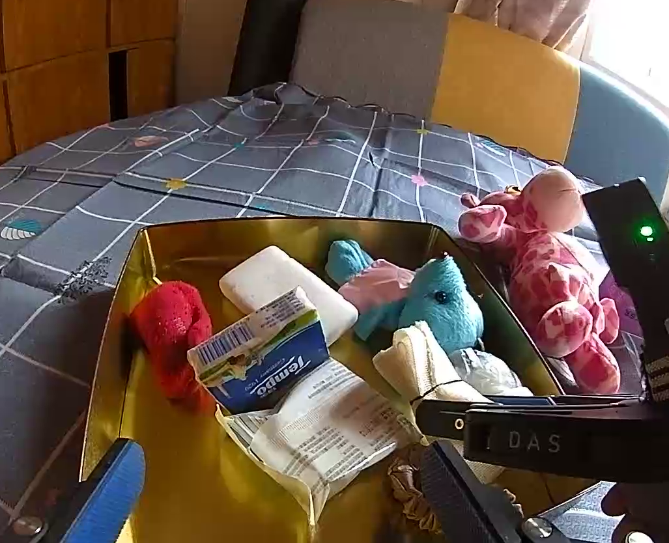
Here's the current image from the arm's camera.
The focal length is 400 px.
proximity winner the surface at (35, 131) vs the surface at (251, 267): the surface at (251, 267)
camera depth of the surface at (168, 211): 0.43 metres
measured depth of the surface at (35, 41): 0.60 metres
estimated depth of the surface at (342, 131): 0.71 metres
